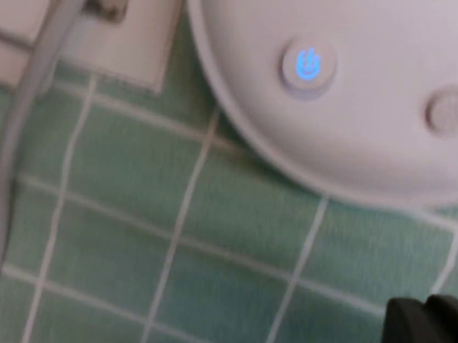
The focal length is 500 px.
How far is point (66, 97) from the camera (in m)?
0.19
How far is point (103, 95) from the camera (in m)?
0.18
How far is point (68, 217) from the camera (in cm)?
19.5
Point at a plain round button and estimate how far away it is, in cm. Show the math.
Position in the image: (445, 111)
Edge pixels: (450, 86), (450, 135)
Apparent size = 135 − 86 = 49 px
Physical size ≈ 1.4 cm
Depth = focal length × physical size ÷ apparent size = 500 × 1.4 ÷ 49 = 14.3 cm
